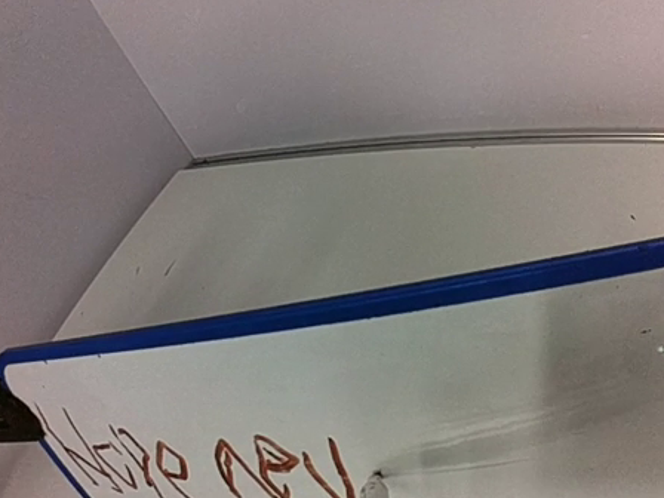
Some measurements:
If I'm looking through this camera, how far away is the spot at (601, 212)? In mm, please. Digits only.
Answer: 380
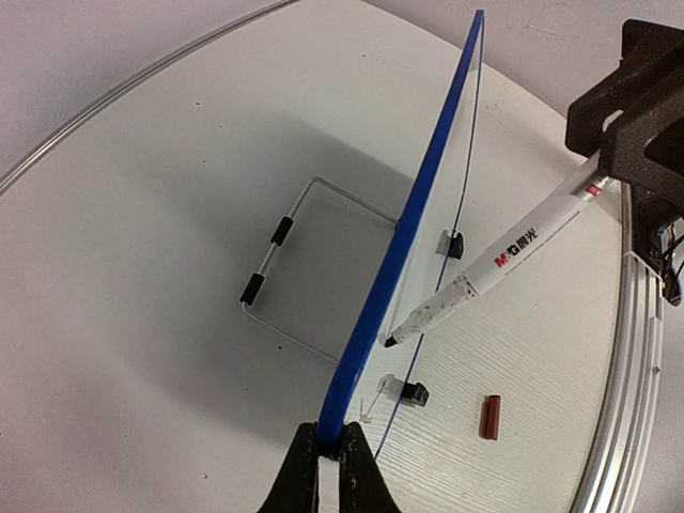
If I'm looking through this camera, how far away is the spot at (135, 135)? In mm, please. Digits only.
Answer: 369
